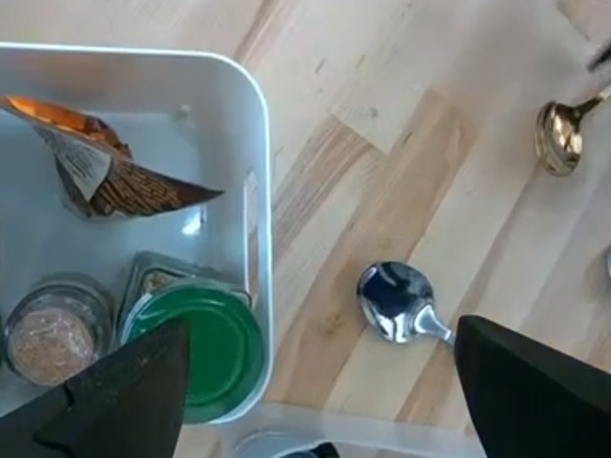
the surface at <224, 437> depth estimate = 0.27 m.
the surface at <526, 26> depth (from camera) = 0.33 m.
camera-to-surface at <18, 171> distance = 0.24 m.
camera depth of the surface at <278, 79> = 0.28 m.
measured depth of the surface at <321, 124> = 0.29 m.
